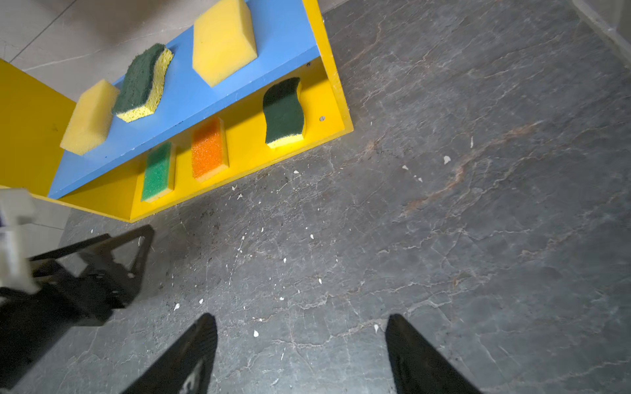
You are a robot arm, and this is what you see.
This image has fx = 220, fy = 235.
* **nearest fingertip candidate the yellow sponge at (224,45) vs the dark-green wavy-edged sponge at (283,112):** the yellow sponge
